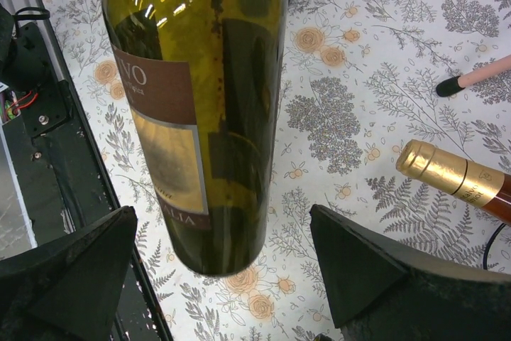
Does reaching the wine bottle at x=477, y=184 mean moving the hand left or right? right
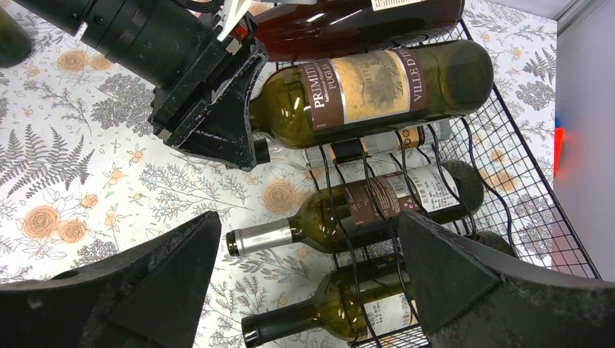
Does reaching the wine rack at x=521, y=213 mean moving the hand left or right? right
